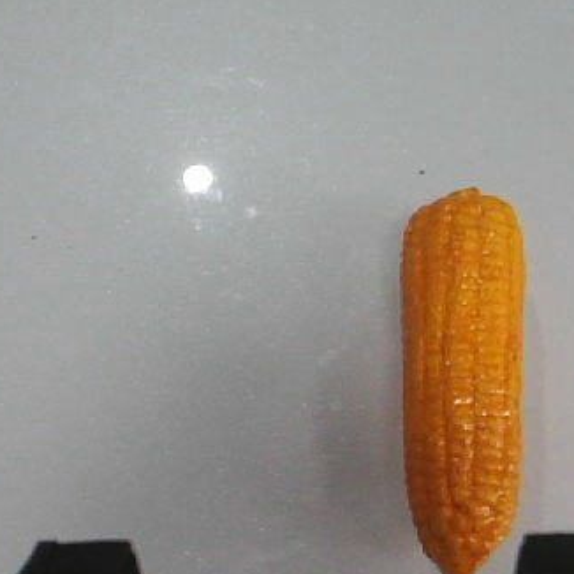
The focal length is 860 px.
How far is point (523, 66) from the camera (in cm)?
36.7
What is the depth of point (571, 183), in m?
0.349
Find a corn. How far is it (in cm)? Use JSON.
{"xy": [463, 243], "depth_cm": 29.6}
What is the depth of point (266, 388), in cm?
33.3
